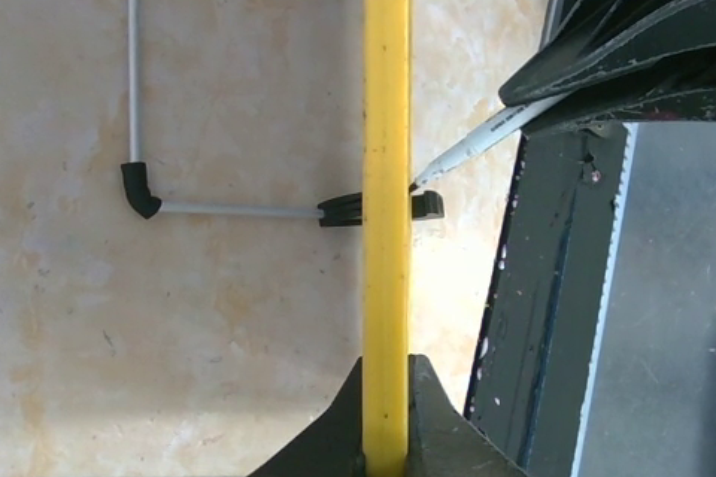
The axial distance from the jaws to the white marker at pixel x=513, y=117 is 5.3 inches.
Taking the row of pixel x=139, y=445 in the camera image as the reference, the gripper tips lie above it.
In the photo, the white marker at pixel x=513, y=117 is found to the right of the gripper.
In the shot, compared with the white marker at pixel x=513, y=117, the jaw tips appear lower.
